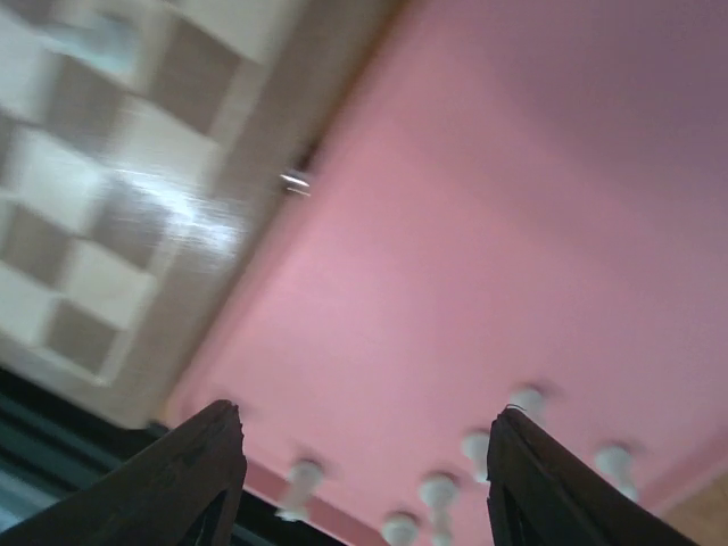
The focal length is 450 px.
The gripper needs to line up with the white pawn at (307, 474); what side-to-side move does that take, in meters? Should be 0.032 meters left.
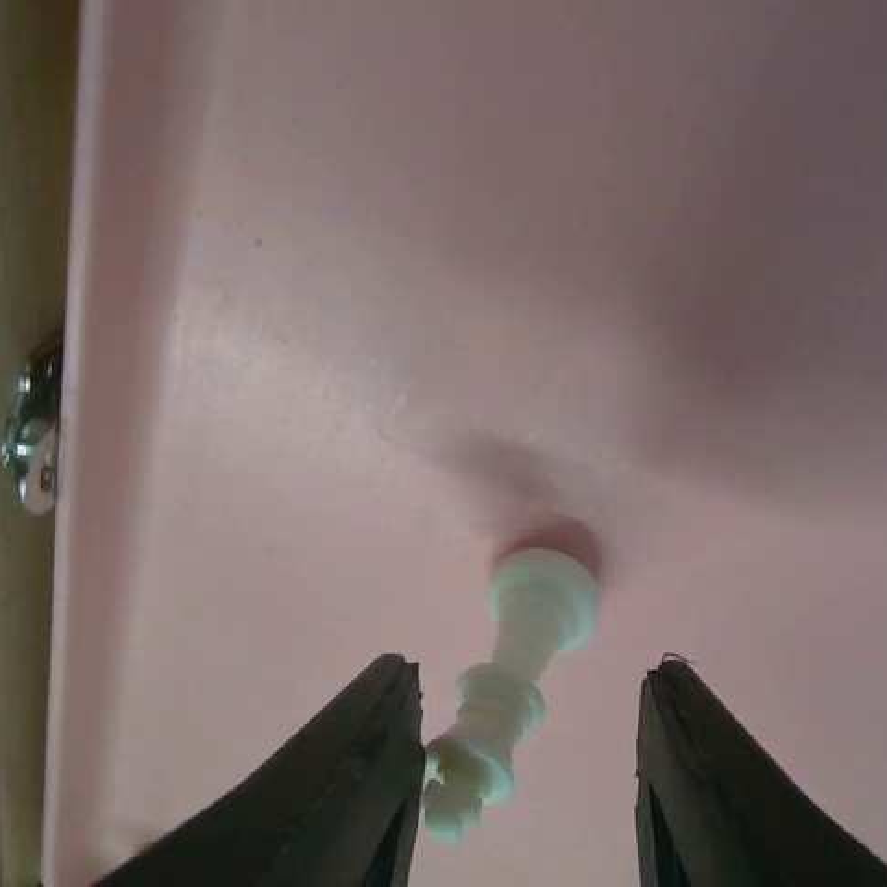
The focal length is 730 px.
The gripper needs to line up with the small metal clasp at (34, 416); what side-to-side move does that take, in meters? Should be 0.072 meters left.
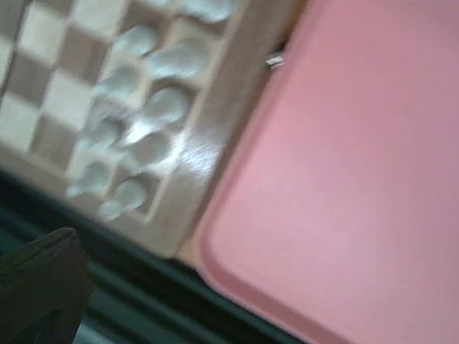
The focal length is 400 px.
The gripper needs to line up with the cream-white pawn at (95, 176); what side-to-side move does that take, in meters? Should be 0.116 meters left.
